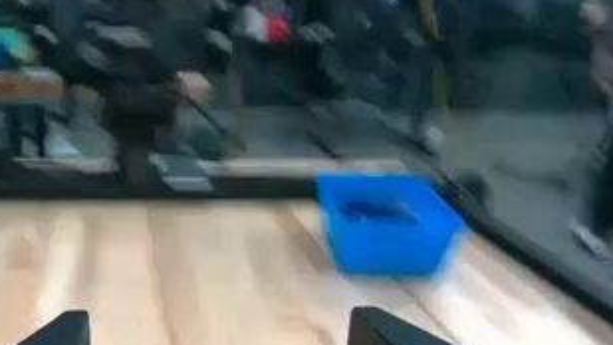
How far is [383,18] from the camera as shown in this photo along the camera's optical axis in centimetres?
466.4

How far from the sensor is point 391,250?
23.88 inches

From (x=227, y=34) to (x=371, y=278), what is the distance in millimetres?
254

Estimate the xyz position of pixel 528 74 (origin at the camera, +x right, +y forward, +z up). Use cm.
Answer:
(154.9, 512.9, 68.7)

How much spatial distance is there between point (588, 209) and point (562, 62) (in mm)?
1807

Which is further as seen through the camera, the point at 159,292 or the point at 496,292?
the point at 496,292

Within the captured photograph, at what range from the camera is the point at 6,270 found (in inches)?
20.67

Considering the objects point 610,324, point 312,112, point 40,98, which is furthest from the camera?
point 312,112

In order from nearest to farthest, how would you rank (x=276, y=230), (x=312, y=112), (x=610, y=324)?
(x=610, y=324) < (x=276, y=230) < (x=312, y=112)

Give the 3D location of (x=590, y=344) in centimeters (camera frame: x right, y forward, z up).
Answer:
(21.3, 53.3, -13.3)

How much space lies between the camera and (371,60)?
15.417 ft

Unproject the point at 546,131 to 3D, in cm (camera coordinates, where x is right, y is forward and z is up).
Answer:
(169.5, 516.3, 27.5)

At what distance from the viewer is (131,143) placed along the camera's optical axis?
0.718 m

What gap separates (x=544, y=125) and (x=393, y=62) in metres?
1.282

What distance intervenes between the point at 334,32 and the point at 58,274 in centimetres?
419.2

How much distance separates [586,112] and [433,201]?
5010 mm

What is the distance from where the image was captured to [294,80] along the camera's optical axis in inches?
180.04

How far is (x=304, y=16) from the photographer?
449.9 cm

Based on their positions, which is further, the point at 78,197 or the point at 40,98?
the point at 40,98

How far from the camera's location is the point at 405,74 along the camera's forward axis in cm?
480.7

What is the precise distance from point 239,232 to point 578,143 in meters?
4.804

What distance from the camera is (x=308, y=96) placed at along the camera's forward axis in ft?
15.202

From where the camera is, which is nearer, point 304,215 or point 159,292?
point 159,292
